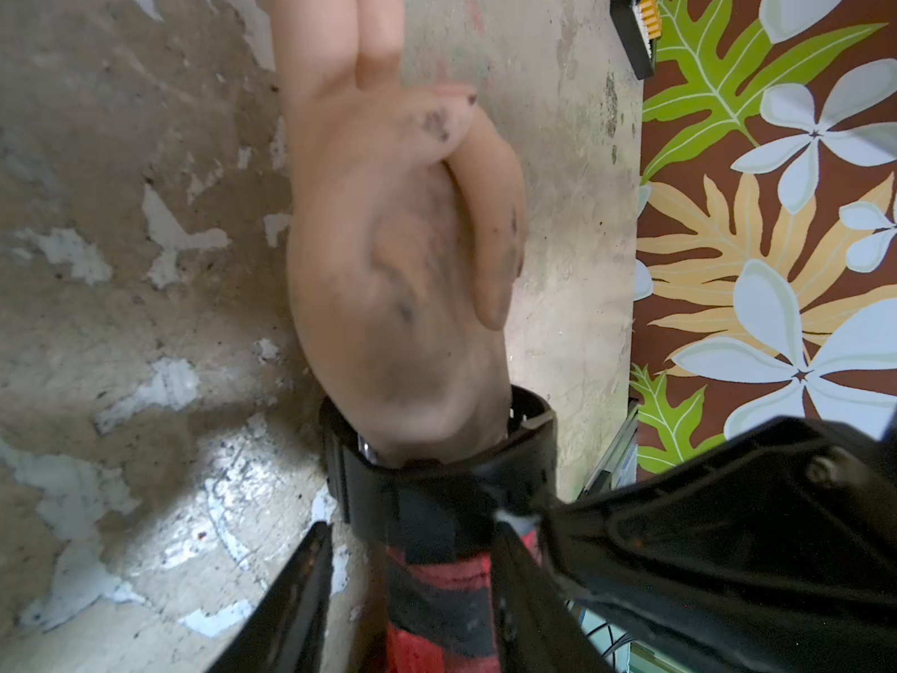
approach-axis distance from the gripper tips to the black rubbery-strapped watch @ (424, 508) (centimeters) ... 0.7
